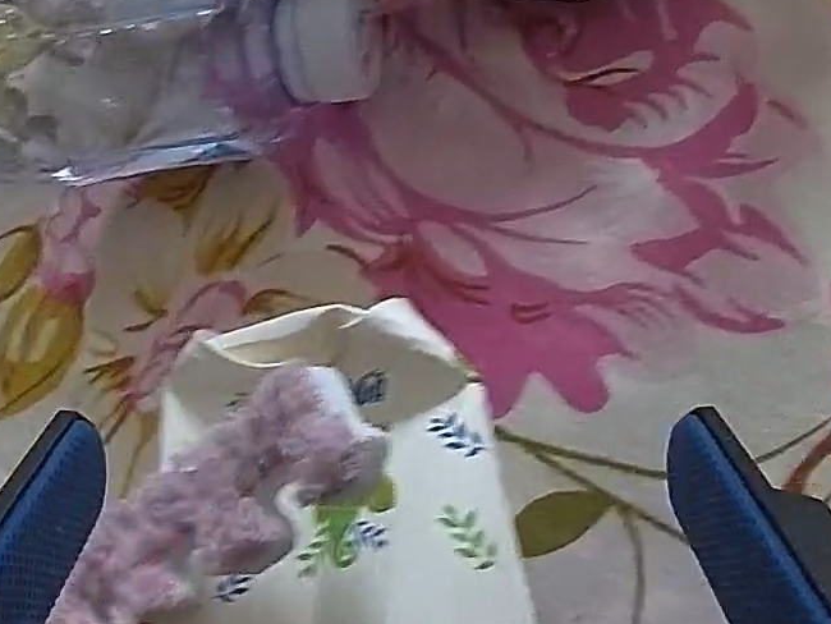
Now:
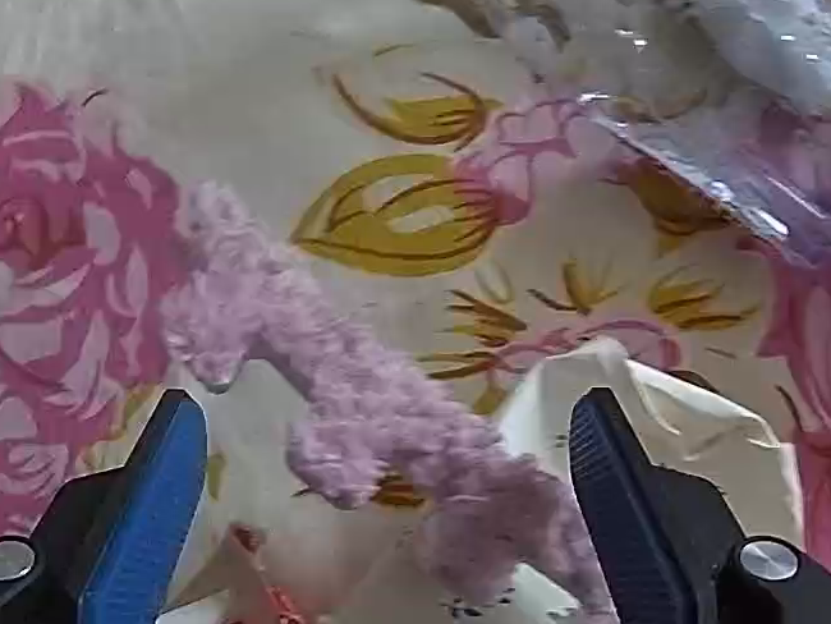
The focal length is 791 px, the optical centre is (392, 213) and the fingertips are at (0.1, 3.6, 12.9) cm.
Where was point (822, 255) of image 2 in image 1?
[288, 121]
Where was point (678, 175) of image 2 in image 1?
[148, 172]
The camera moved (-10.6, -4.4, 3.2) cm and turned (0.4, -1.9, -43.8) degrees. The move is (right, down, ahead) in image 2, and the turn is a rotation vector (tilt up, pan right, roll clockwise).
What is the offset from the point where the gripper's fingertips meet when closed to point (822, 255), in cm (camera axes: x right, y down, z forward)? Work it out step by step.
Same point in image 1: (288, 121)
Lens distortion: too large to triangulate
Depth by eye ≈ 17.7 cm
Right of the camera ≈ 10.8 cm
Down from the camera ≈ 1.0 cm
Offset = (right, down, depth) − fingertips = (10.8, 1.0, 17.7) − (0.1, 3.6, 12.9) = (10.7, -2.6, 4.8) cm
Is that point where the fingertips would close? no
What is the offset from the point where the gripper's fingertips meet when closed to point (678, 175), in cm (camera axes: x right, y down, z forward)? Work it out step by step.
Same point in image 1: (148, 172)
Lens distortion: small
With the camera's turn undone = (148, 172) rotated by (-0.4, 1.9, 43.8) degrees = (267, 31)
Disparity in x = 267 − 678 = -411 px
Pixels from centre = 267 − 392 = -125 px
Depth = (focal length × move right − pixels from centre × move ahead) ÷ disparity = (791 × (-10.6) − (-125) × 3.2) ÷ (-411) = (-8384.6 − (-400)) ÷ (-411) = -7984.6 ÷ (-411) = 19.4 cm
Right of the camera ≈ 7.3 cm
Down from the camera ≈ -1.0 cm
Offset = (right, down, depth) − fingertips = (7.3, -1.0, 19.4) − (0.1, 3.6, 12.9) = (7.2, -4.6, 6.5) cm
Is that point where the fingertips would close? no
